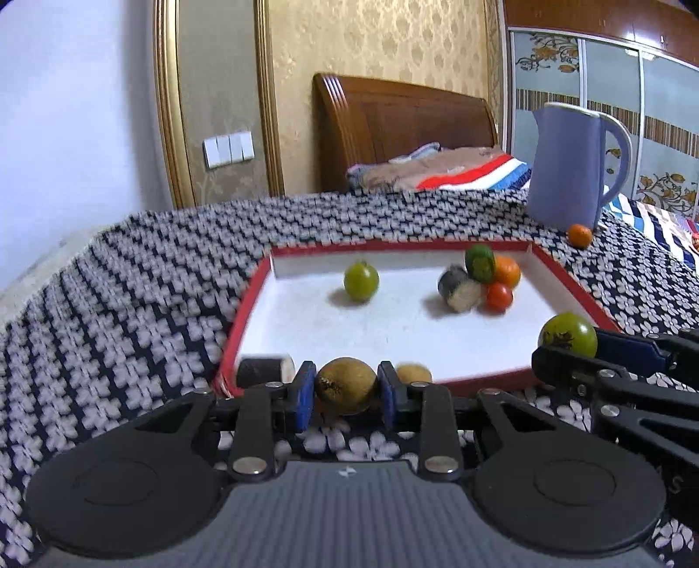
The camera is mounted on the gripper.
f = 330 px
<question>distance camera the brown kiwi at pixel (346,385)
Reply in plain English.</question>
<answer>The z-distance from the camera to the brown kiwi at pixel (346,385) is 13.6 centimetres.</answer>
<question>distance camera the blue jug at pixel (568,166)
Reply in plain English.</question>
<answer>The z-distance from the camera to the blue jug at pixel (568,166) is 44.6 centimetres.</answer>
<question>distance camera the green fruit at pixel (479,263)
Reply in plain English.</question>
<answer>The z-distance from the camera to the green fruit at pixel (479,263) is 28.7 centimetres.</answer>
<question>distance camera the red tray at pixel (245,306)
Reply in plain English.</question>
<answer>The z-distance from the camera to the red tray at pixel (245,306) is 27.1 centimetres.</answer>
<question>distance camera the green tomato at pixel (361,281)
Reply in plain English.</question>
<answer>The z-distance from the camera to the green tomato at pixel (361,281) is 30.8 centimetres.</answer>
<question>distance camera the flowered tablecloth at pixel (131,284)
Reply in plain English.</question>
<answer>The z-distance from the camera to the flowered tablecloth at pixel (131,284) is 38.1 centimetres.</answer>
